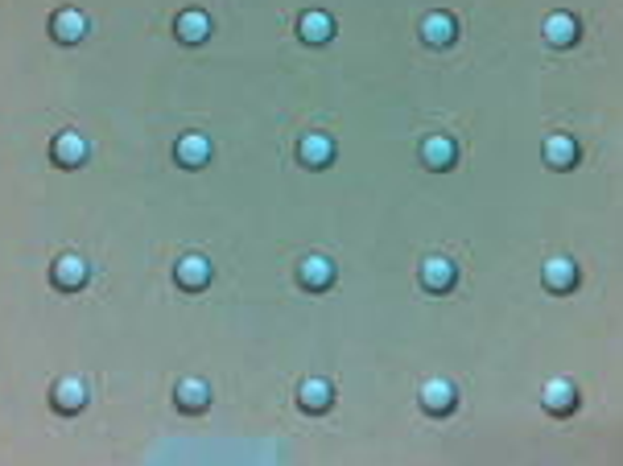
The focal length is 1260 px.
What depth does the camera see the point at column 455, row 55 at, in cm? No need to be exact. 26
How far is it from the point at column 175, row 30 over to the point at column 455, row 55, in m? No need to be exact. 0.06
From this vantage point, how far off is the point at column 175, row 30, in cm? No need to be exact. 26
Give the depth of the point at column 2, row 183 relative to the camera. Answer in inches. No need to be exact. 10
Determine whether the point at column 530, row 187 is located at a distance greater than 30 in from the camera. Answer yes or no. No.
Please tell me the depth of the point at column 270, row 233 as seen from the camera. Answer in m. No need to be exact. 0.26
